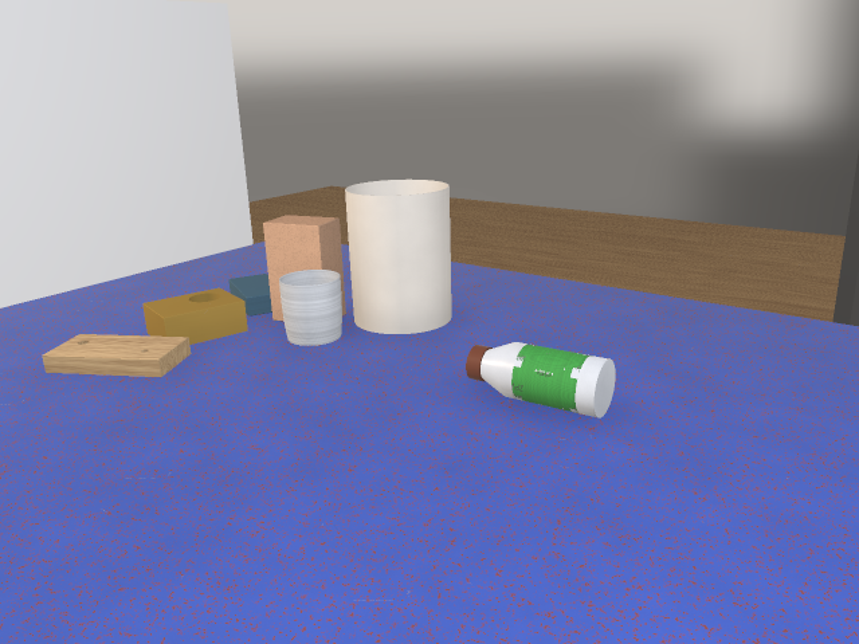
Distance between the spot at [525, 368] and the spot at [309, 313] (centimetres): 25.2
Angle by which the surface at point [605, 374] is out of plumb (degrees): 2
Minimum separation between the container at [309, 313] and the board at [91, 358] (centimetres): 9.5
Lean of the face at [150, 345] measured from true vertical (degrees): 90
